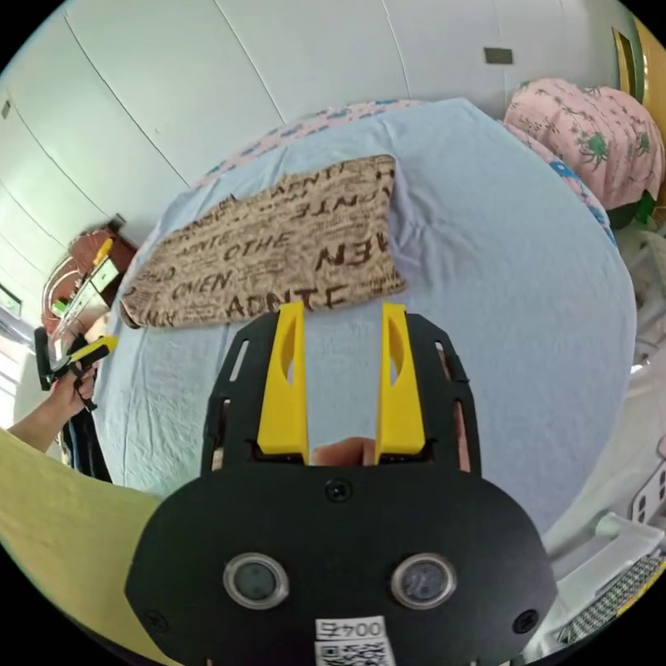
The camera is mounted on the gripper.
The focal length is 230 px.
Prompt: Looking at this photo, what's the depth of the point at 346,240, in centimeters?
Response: 26.5 cm

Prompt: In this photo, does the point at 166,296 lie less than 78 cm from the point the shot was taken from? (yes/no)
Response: yes

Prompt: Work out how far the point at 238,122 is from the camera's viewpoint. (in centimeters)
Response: 68.0 cm

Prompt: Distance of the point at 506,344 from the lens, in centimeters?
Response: 18.9 cm

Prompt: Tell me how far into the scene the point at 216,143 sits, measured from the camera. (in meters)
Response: 0.739 m

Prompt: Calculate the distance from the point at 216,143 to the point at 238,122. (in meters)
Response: 0.142 m

